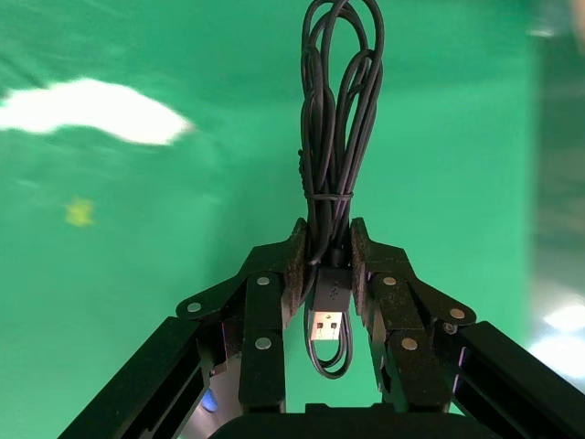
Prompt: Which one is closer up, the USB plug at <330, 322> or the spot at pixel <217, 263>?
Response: The USB plug at <330, 322>

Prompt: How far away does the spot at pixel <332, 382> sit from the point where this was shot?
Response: 31.5cm

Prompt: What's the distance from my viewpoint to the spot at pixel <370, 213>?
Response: 29.5cm

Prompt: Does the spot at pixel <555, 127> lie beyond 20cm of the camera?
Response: Yep

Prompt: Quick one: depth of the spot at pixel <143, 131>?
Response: 24.1cm

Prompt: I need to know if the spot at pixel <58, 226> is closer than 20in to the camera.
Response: Yep

